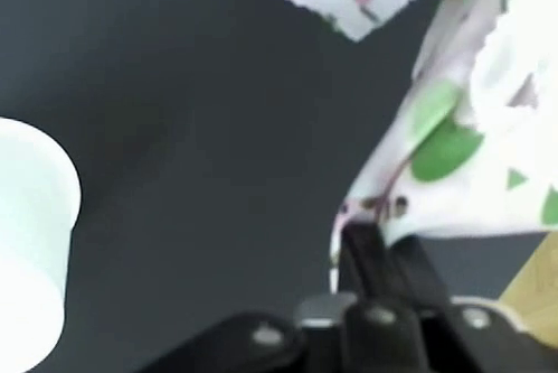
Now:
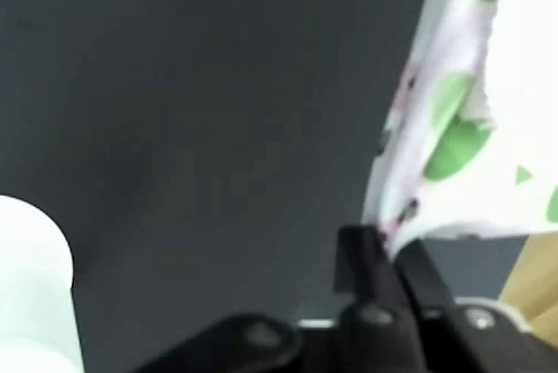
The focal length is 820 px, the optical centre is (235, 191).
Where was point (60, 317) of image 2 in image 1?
[59, 252]
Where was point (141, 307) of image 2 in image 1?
[136, 256]
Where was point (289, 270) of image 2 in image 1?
[281, 251]
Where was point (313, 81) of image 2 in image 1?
[337, 77]
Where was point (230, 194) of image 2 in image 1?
[239, 168]
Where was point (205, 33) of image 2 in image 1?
[242, 12]
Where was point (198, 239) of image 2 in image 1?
[201, 203]
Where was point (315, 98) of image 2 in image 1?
[336, 93]
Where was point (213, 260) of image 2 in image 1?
[211, 226]
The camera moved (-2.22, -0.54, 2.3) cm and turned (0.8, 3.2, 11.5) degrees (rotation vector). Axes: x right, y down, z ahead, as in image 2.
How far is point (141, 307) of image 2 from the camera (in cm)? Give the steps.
Same point in image 1: (136, 256)
Lens distortion: small
Without the rotation = (136, 256) rotated by (-0.8, -3.2, -11.5) degrees = (106, 291)
Disparity in x = 106 - 141 = -35 px
Pixels from centre = 106 - 235 = -129 px
Depth = (focal length * move right - pixels from centre * move ahead) / disparity = (820 * (-2.22) - (-129) * 2.3) / (-35) = (-1820.4 - (-296.7)) / (-35) = -1523.7 / (-35) = 43.5 cm
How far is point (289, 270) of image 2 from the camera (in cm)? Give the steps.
Same point in image 1: (281, 251)
Lens distortion: small
Without the rotation = (281, 251) rotated by (-0.8, -3.2, -11.5) degrees = (248, 257)
Disparity in x = 248 - 289 = -41 px
Pixels from centre = 248 - 235 = 13 px
Depth = (focal length * move right - pixels from centre * move ahead) / disparity = (820 * (-2.22) - 13 * 2.3) / (-41) = (-1820.4 - 29.9) / (-41) = -1850.3 / (-41) = 45.1 cm
